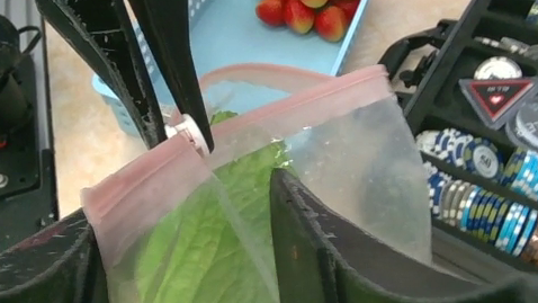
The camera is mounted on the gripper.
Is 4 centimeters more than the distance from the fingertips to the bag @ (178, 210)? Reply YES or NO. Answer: YES
